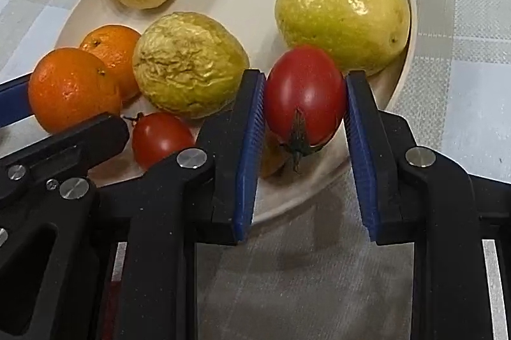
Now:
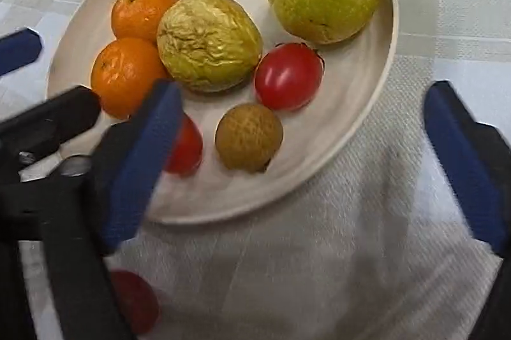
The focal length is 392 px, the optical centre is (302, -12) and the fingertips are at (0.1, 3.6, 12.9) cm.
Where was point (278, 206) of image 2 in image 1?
[284, 220]
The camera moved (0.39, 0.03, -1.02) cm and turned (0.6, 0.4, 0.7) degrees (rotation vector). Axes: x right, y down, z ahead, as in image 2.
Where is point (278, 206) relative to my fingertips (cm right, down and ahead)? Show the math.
Match in image 1: (284, 220)
Lens distortion: too large to triangulate
Estimated depth: about 14.6 cm
Right of the camera: about -1.0 cm
Down from the camera: about 9.2 cm
Offset = (right, down, depth) - fingertips = (-1.0, 9.2, 14.6) - (0.1, 3.6, 12.9) = (-1.1, 5.6, 1.7) cm
Between the fingers? no
